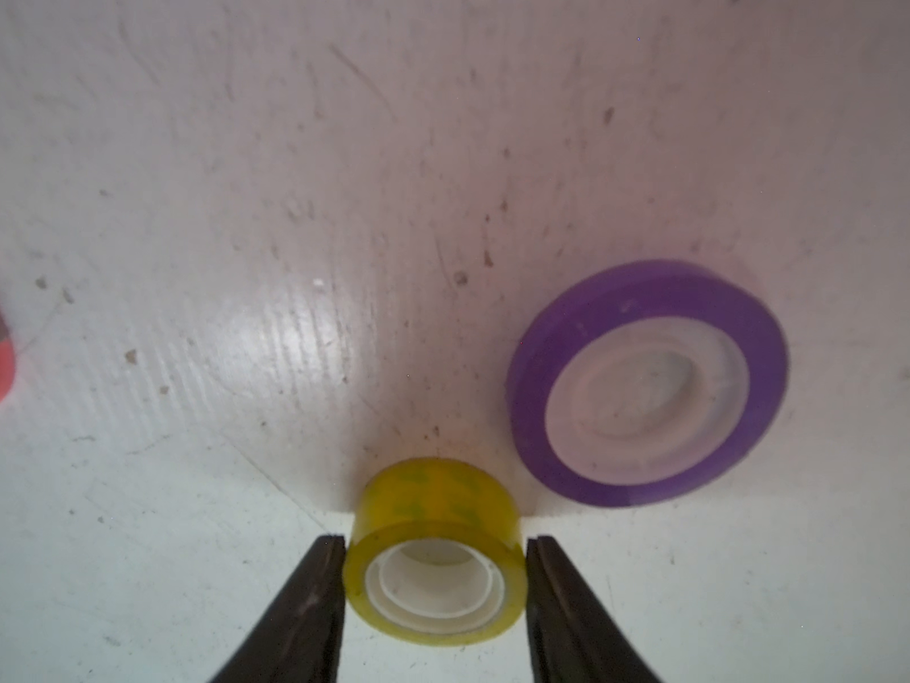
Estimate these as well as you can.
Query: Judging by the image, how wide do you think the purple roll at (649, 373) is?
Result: 5.6 cm
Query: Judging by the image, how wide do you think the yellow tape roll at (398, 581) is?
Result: 4.0 cm
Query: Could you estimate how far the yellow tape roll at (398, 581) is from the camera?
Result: 9.8 cm
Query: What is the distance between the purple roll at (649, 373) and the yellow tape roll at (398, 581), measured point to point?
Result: 7.8 cm
